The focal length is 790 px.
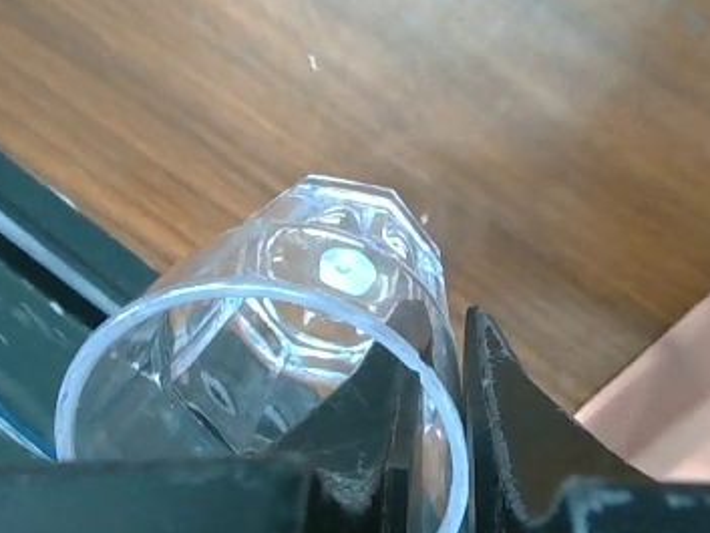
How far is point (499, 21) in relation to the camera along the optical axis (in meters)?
0.175

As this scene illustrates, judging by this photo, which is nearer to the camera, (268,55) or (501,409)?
(501,409)

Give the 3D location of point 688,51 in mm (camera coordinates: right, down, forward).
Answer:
(70, -45, 158)

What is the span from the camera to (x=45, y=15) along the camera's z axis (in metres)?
0.236

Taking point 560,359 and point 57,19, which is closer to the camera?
point 560,359

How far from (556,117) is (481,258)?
1.65 inches

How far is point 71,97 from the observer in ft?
0.799

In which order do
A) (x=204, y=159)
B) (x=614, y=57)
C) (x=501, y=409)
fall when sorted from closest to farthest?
(x=501, y=409), (x=614, y=57), (x=204, y=159)

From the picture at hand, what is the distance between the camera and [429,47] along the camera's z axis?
7.28 inches

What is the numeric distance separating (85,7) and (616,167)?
154mm

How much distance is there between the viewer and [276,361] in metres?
0.158

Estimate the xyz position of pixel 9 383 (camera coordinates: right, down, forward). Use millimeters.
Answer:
(-124, 42, 304)

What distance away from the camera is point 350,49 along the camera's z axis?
19.5 centimetres

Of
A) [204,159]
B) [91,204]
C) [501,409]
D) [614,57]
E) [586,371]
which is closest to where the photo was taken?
[501,409]

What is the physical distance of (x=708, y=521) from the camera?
31mm

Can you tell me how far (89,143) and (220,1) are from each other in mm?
68

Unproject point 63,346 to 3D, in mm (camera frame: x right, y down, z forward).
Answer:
(-99, 27, 286)

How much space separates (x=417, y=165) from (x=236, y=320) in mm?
69

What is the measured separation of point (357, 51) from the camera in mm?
194

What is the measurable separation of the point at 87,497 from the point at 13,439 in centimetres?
30.4

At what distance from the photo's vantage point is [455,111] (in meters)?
0.188

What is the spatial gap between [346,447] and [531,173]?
4.60 inches

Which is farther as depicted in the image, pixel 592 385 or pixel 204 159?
pixel 204 159
